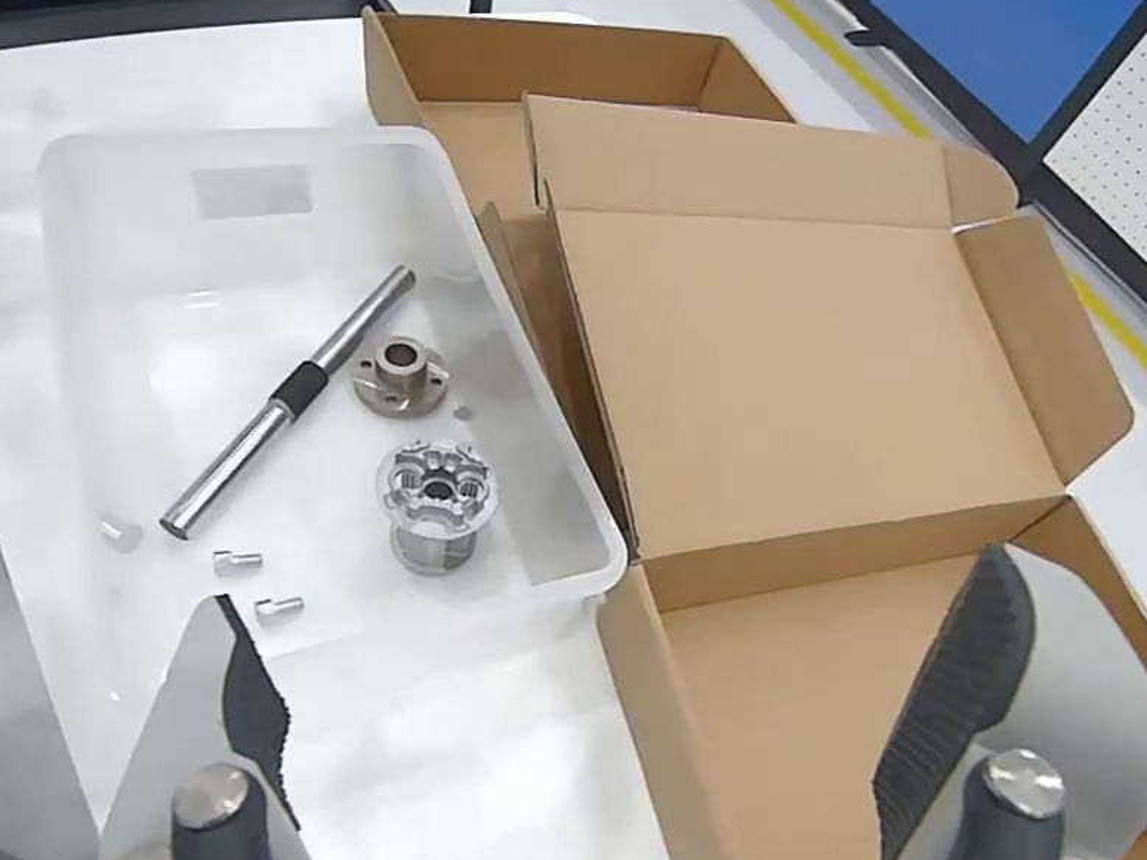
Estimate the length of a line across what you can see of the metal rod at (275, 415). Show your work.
Actual size ≈ 20.8 cm
Edge pixels: (169, 532), (408, 269)
Size in pixels = √((408 − 169)² + (532 − 269)²) = 355 px
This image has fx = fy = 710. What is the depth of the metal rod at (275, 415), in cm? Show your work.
Distance from the camera = focal length × actual size ÷ size in pixels = 710 × 20.8 ÷ 355 = 41.6 cm
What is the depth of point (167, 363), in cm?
39.9
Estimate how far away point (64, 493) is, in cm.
34.7
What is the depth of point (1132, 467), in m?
1.562
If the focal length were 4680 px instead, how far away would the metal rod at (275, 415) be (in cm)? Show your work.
Distance from the camera = focal length × actual size ÷ size in pixels = 4680 × 20.8 ÷ 355 = 274.2 cm
